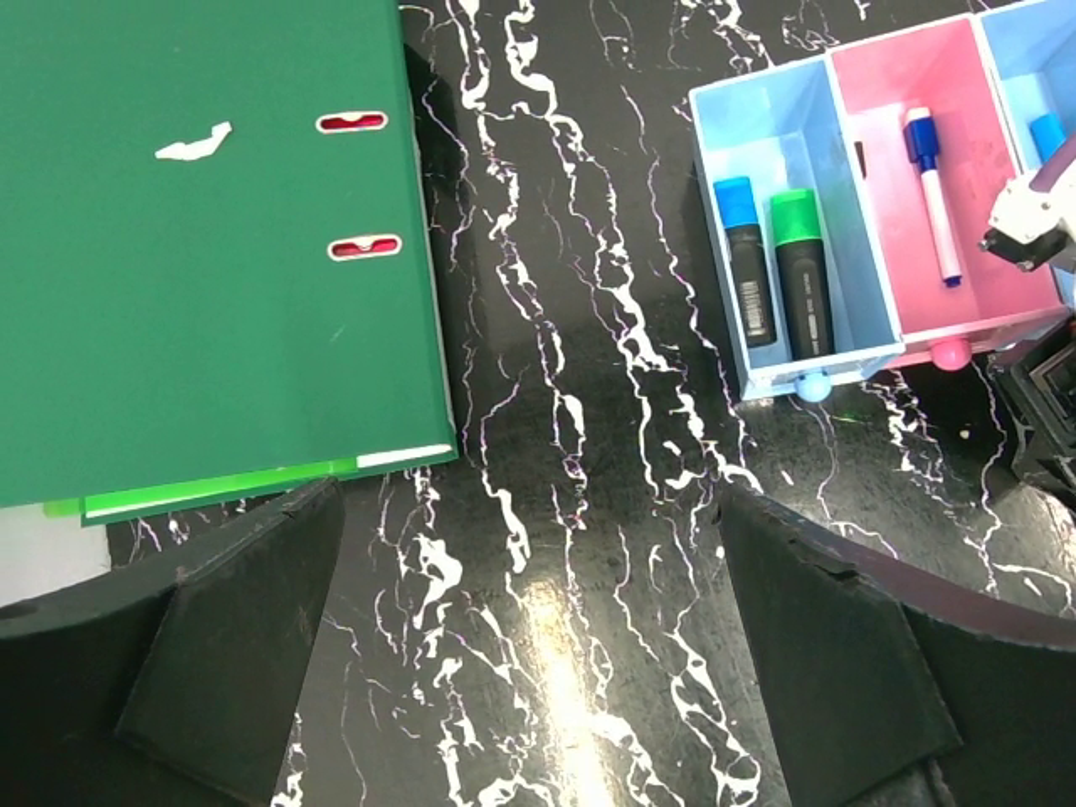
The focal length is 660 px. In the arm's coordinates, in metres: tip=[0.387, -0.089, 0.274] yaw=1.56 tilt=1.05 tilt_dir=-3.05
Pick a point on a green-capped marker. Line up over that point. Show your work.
Green-capped marker: at (794, 209)
Spot straight below the gripper: (609, 516)
Error right in the image ≈ 0.114 m
Error up in the image ≈ 0.180 m
Image right, in the arm's axes = (cos(yaw), sin(yaw)) = (cos(1.56), sin(1.56)) = (0.011, 1.000)
Image up, in the arm's axes = (-sin(yaw), cos(yaw)) = (-1.000, 0.011)
Move = error right · image right + error up · image up = 0.114 · (0.011, 1.000) + 0.180 · (-1.000, 0.011) = (-0.179, 0.116) m
Target = tip + move = (0.387, -0.089) + (-0.179, 0.116) = (0.208, 0.027) m
Length of the move = √((-0.179)² + 0.116²) = 0.213 m
Lined up already (within 0.02 m)? 0.213 ≥ 0.02, so no
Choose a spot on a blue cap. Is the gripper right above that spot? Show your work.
Blue cap: at (733, 192)
Spot straight below the gripper: (609, 516)
Error right in the image ≈ 0.080 m
Error up in the image ≈ 0.195 m
Image right, in the arm's axes = (cos(yaw), sin(yaw)) = (cos(1.56), sin(1.56)) = (0.011, 1.000)
Image up, in the arm's axes = (-sin(yaw), cos(yaw)) = (-1.000, 0.011)
Move = error right · image right + error up · image up = 0.080 · (0.011, 1.000) + 0.195 · (-1.000, 0.011) = (-0.194, 0.082) m
Target = tip + move = (0.387, -0.089) + (-0.194, 0.082) = (0.193, -0.007) m
Length of the move = √((-0.194)² + 0.082²) = 0.211 m
Lined up (within 0.02 m)? 0.211 ≥ 0.02, so no
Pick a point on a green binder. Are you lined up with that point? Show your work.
Green binder: at (192, 335)
Spot straight below the gripper: (609, 516)
Error right in the image ≈ -0.218 m
Error up in the image ≈ 0.094 m
Image right, in the arm's axes = (cos(yaw), sin(yaw)) = (cos(1.56), sin(1.56)) = (0.011, 1.000)
Image up, in the arm's axes = (-sin(yaw), cos(yaw)) = (-1.000, 0.011)
Move = error right · image right + error up · image up = -0.218 · (0.011, 1.000) + 0.094 · (-1.000, 0.011) = (-0.096, -0.217) m
Target = tip + move = (0.387, -0.089) + (-0.096, -0.217) = (0.291, -0.306) m
Length of the move = √((-0.096)² + (-0.217)²) = 0.237 m
Lined up (within 0.02 m)? 0.237 ≥ 0.02, so no
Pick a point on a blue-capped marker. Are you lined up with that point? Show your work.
Blue-capped marker: at (920, 133)
Spot straight below the gripper: (609, 516)
Error right in the image ≈ 0.191 m
Error up in the image ≈ 0.226 m
Image right, in the arm's axes = (cos(yaw), sin(yaw)) = (cos(1.56), sin(1.56)) = (0.011, 1.000)
Image up, in the arm's axes = (-sin(yaw), cos(yaw)) = (-1.000, 0.011)
Move = error right · image right + error up · image up = 0.191 · (0.011, 1.000) + 0.226 · (-1.000, 0.011) = (-0.224, 0.193) m
Target = tip + move = (0.387, -0.089) + (-0.224, 0.193) = (0.163, 0.104) m
Length of the move = √((-0.224)² + 0.193²) = 0.296 m
Lined up (within 0.02 m)? 0.296 ≥ 0.02, so no
